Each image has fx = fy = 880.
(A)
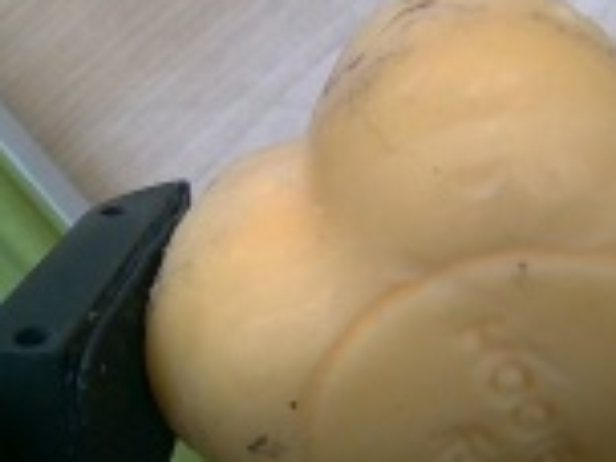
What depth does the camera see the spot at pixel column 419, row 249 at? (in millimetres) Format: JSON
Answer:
{"value_mm": 63}
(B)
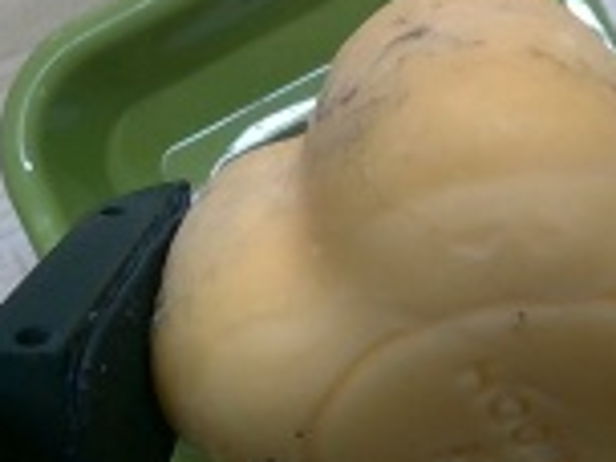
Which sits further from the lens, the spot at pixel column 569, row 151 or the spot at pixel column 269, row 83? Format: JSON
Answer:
{"value": "spot at pixel column 269, row 83"}
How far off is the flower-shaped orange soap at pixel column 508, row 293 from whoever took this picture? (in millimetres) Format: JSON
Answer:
{"value_mm": 62}
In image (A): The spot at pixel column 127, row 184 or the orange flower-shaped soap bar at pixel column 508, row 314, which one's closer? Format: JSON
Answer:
{"value": "orange flower-shaped soap bar at pixel column 508, row 314"}
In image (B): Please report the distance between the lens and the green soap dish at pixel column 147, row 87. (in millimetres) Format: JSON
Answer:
{"value_mm": 153}
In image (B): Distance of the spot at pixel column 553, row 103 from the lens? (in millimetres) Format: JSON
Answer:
{"value_mm": 63}
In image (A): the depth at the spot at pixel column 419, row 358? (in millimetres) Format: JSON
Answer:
{"value_mm": 65}
